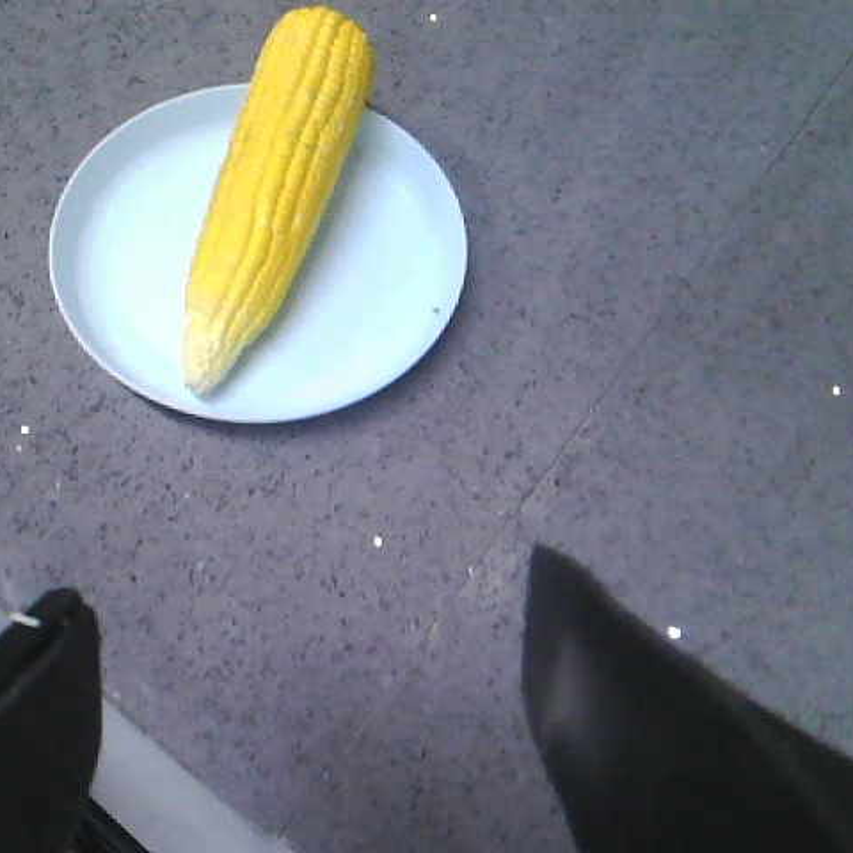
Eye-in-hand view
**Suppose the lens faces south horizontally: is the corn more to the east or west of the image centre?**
east

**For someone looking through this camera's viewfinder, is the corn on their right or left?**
left

